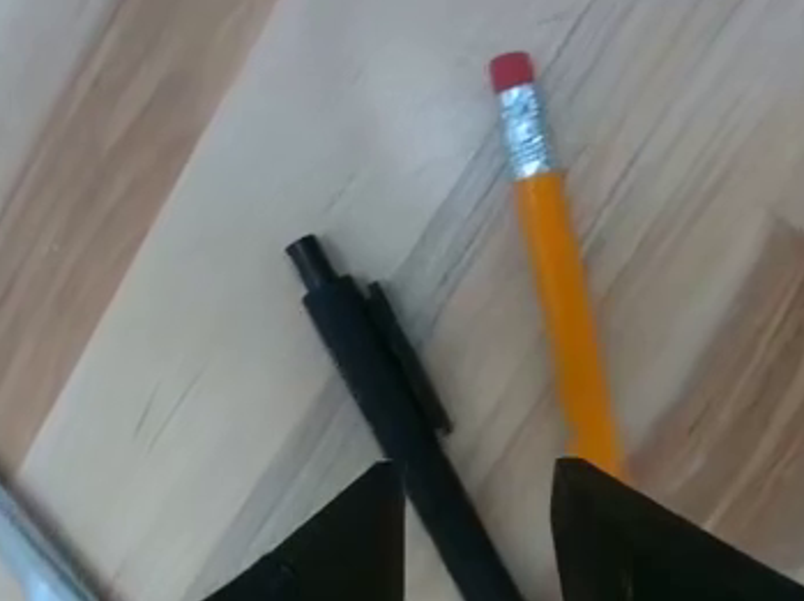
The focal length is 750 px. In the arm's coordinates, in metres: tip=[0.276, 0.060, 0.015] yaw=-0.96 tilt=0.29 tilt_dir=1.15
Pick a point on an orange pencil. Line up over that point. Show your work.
Orange pencil: at (551, 288)
Going straight down, the gripper lands at: (494, 460)
Offset right in the picture ~ 0.009 m
Offset up in the picture ~ 0.029 m
Picture right, in the arm's axes = (cos(yaw), sin(yaw)) = (cos(-0.96), sin(-0.96)) = (0.574, -0.819)
Picture up, in the arm's axes = (-sin(yaw), cos(yaw)) = (0.819, 0.574)
Move = offset right * picture right + offset up * picture up = 0.009 * (0.574, -0.819) + 0.029 * (0.819, 0.574) = (0.029, 0.009) m
Goal = tip + move = (0.276, 0.060) + (0.029, 0.009) = (0.305, 0.069) m
Length of the move = sqrt(0.029**2 + 0.009**2) = 0.030 m
Lined up to begin with (within 0.02 m)? 0.030 >= 0.02, so no
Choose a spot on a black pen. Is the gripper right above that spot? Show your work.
Black pen: at (369, 353)
Going straight down, the gripper lands at: (494, 460)
Offset right in the picture ~ -0.021 m
Offset up in the picture ~ 0.019 m
Picture right, in the arm's axes = (cos(yaw), sin(yaw)) = (cos(-0.96), sin(-0.96)) = (0.574, -0.819)
Picture up, in the arm's axes = (-sin(yaw), cos(yaw)) = (0.819, 0.574)
Move = offset right * picture right + offset up * picture up = -0.021 * (0.574, -0.819) + 0.019 * (0.819, 0.574) = (0.004, 0.028) m
Goal = tip + move = (0.276, 0.060) + (0.004, 0.028) = (0.280, 0.088) m
Length of the move = sqrt(0.004**2 + 0.028**2) = 0.028 m
Lined up (within 0.02 m)? 0.028 >= 0.02, so no
